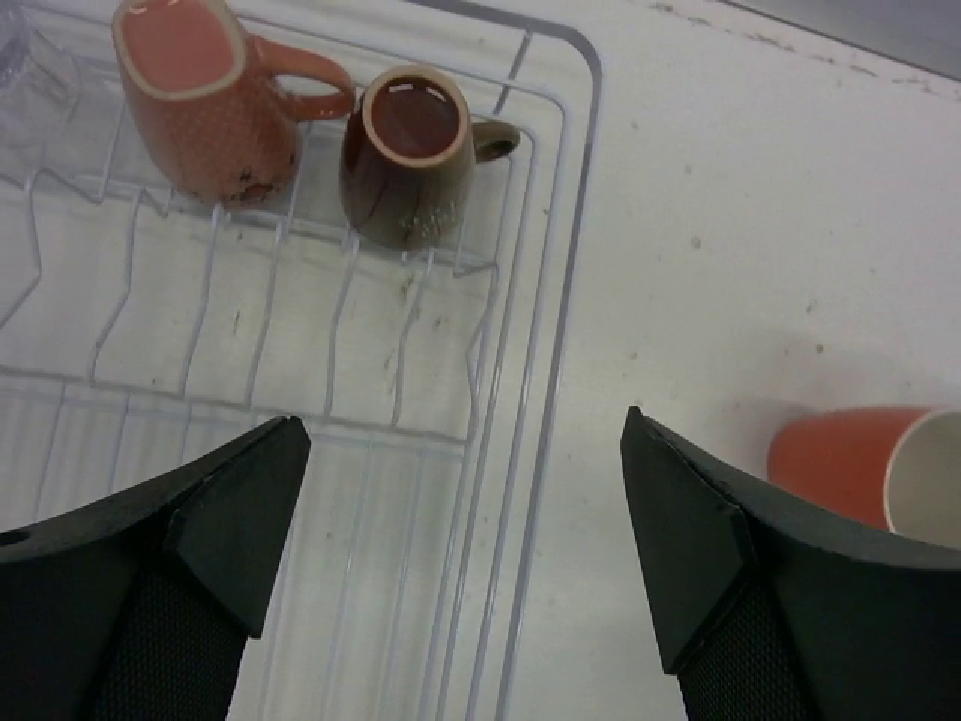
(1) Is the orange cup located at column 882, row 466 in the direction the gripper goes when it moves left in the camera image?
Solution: no
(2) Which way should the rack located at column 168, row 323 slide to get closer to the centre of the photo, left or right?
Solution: right
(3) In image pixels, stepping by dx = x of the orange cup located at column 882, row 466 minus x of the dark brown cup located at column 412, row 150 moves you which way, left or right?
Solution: right
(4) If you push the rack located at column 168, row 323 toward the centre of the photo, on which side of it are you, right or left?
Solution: left
